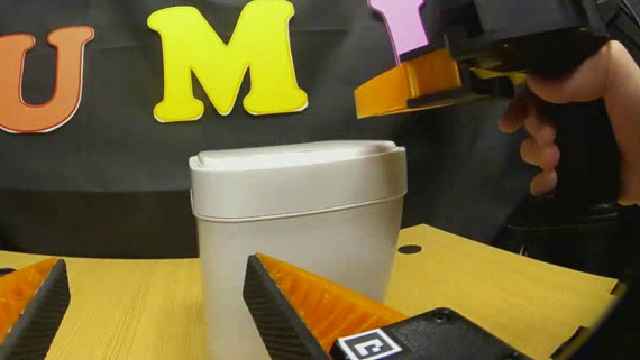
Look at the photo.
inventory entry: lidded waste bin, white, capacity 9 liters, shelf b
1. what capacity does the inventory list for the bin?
9 liters
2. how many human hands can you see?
there's one hand in view.
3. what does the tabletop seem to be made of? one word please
wood
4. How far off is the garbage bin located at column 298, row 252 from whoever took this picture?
27.2 cm
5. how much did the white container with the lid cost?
can't tell from the photo
